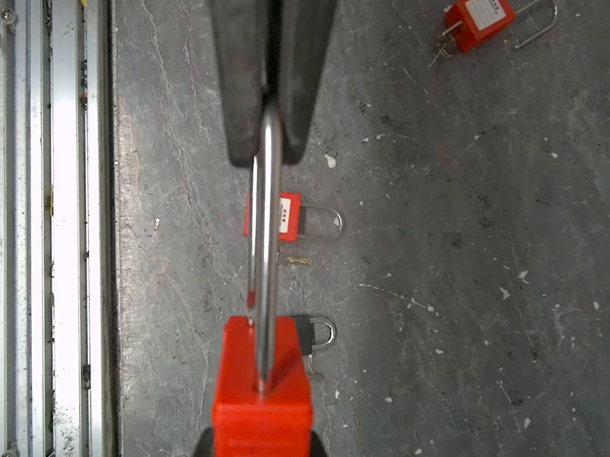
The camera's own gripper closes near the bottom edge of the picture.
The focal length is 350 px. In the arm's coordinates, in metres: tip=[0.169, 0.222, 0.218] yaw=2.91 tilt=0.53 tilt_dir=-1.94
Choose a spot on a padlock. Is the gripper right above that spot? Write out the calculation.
Padlock: at (480, 14)
Spot straight below the gripper: (236, 324)
Gap right in the image ≈ 0.217 m
Gap up in the image ≈ 0.258 m
Image right, in the arm's axes = (cos(yaw), sin(yaw)) = (cos(2.91), sin(2.91)) = (-0.973, 0.230)
Image up, in the arm's axes = (-sin(yaw), cos(yaw)) = (-0.230, -0.973)
Move = gap right · image right + gap up · image up = 0.217 · (-0.973, 0.230) + 0.258 · (-0.230, -0.973) = (-0.270, -0.201) m
Target = tip + move = (0.169, 0.222) + (-0.270, -0.201) = (-0.101, 0.021) m
Distance to move = √((-0.270)² + (-0.201)²) = 0.337 m
Lined up (within 0.02 m)? 0.337 ≥ 0.02, so no
